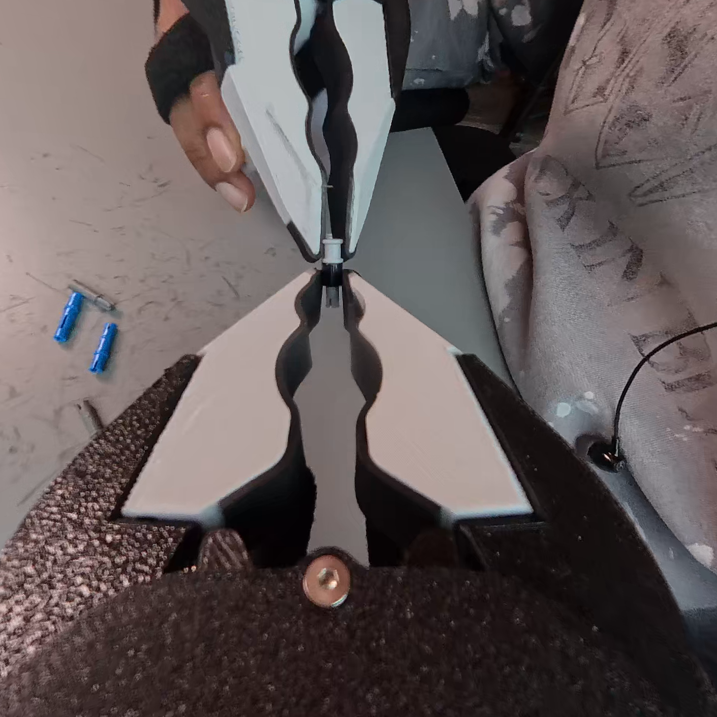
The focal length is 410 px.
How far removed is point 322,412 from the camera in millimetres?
196

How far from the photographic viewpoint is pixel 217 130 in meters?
0.14

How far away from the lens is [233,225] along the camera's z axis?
0.23m

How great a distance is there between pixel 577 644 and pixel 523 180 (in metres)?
0.31

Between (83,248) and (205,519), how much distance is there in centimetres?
19.6

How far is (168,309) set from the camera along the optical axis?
0.20m

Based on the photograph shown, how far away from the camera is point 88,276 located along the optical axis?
7.60 inches

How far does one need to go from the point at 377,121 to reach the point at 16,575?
0.15 metres

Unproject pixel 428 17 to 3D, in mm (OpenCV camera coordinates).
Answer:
(50, -249, 275)

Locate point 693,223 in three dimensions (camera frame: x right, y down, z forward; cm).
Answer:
(14.3, -5.9, 17.7)

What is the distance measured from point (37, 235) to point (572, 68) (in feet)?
1.02

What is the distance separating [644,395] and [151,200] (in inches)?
10.72

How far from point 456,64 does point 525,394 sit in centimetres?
27.2

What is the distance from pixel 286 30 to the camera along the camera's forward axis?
125mm

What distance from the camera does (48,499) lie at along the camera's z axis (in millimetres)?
67

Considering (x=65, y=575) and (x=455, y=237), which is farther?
(x=455, y=237)

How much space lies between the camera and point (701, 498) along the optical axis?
0.603 ft

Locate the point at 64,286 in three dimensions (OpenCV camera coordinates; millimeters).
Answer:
(-141, -35, 188)

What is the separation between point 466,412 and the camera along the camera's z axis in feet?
0.27

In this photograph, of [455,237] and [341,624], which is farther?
[455,237]
